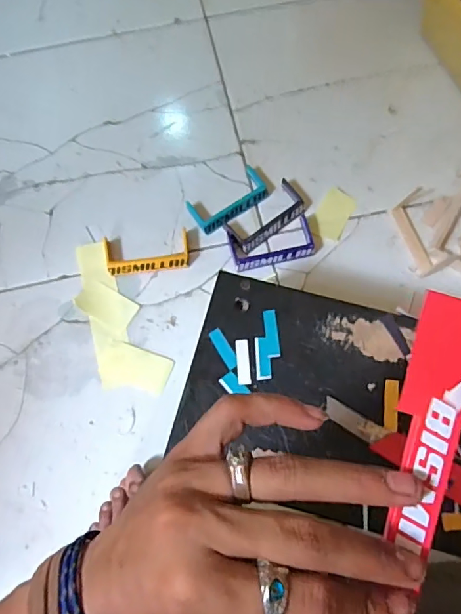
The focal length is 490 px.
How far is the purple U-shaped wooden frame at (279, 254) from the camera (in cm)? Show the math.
Endpoints: (230, 249), (311, 233)
Actual size ≈ 10.8 cm
Size in the image = √((311 - 230)² + (249 - 233)²) = 83 px
Distance = focal length × actual size / size in the image = 490 × 10.8 / 83 = 63.8 cm
